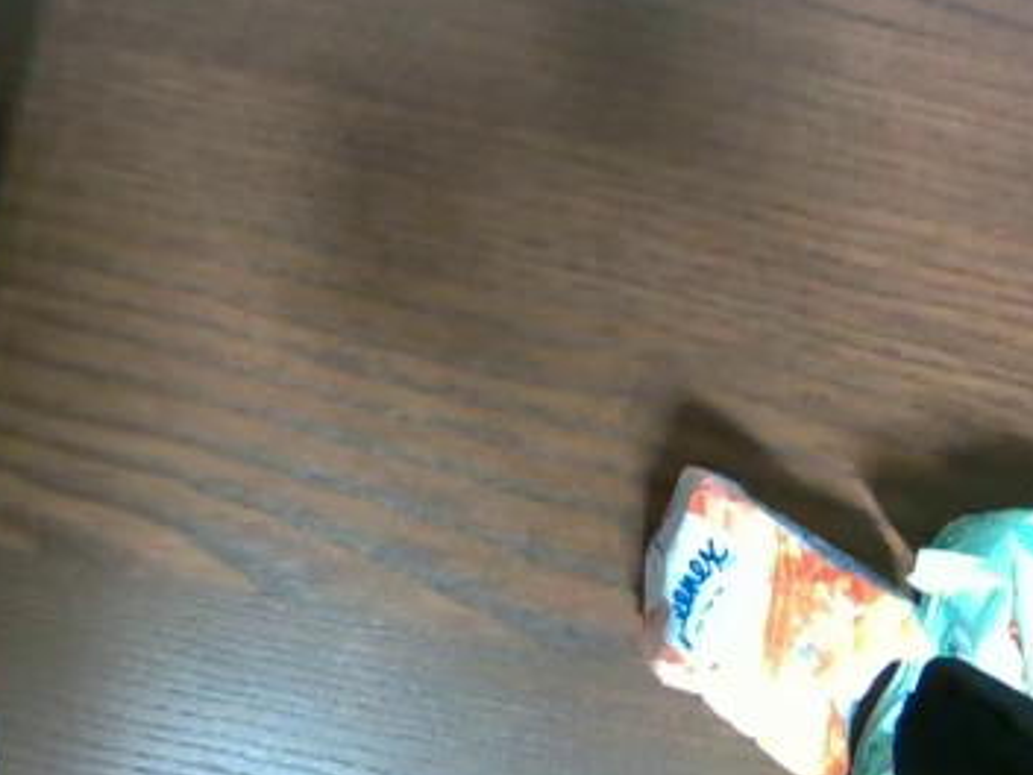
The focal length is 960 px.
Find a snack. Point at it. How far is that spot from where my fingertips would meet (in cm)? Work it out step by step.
Where the fingertips would meet: pixel (430, 712), depth ≈ 9.5 cm
Snack: pixel (779, 626), depth ≈ 21.7 cm
Ahead = object depth - fingertip depth = 21.7 - 9.5 = 12.2 cm
Right of the fingertips ≈ 7.8 cm
Down from the fingertips ≈ 2.4 cm
Distance = √(ahead² + right² + down²) = √(12.2² + 7.8² + 2.4²) = 14.7 cm
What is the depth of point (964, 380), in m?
0.265
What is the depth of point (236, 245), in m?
0.266
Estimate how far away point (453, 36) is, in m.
0.273
